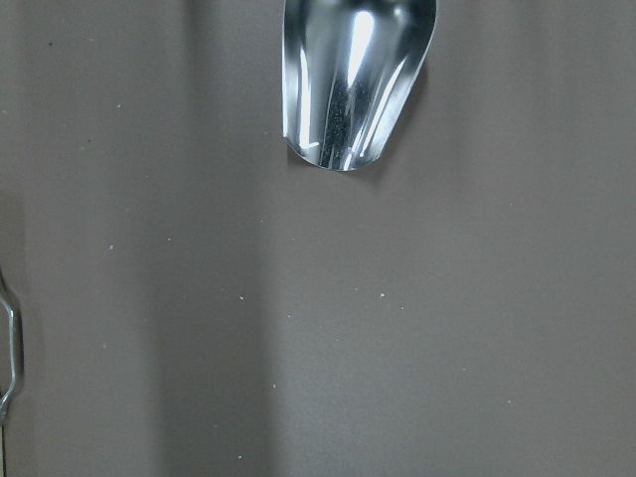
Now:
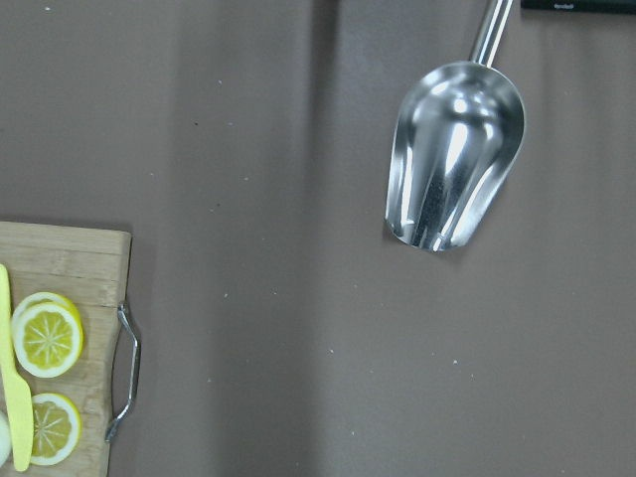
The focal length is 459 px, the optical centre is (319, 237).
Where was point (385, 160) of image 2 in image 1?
[277, 70]
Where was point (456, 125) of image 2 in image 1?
[358, 14]
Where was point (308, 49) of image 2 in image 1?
out of view
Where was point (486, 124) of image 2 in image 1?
[394, 9]
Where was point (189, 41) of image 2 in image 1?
out of view
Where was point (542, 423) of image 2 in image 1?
[481, 352]
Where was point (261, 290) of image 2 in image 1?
[153, 237]
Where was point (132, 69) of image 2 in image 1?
out of view
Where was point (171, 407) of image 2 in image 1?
[65, 381]
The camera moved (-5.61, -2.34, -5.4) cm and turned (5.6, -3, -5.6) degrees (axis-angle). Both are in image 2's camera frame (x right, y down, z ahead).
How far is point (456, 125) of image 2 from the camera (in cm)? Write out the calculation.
In image 1: (358, 14)
Lens distortion: small
Without the rotation = (358, 14) rotated by (-5.6, 3, 5.6) degrees = (399, 72)
Disparity in x = 399 - 456 = -57 px
Pixels from centre = 399 - 319 = 80 px
Depth = (focal length · move right - pixels from centre · move ahead) / disparity = (459 · (-5.61) - 80 · (-5.4)) / (-57) = (-2574.99 - (-432)) / (-57) = -2142.99 / (-57) = 37.6 cm
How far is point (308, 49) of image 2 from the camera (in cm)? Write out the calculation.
In image 1: out of view, so can't triangulate
Depth by eye ≈ 41.2 cm
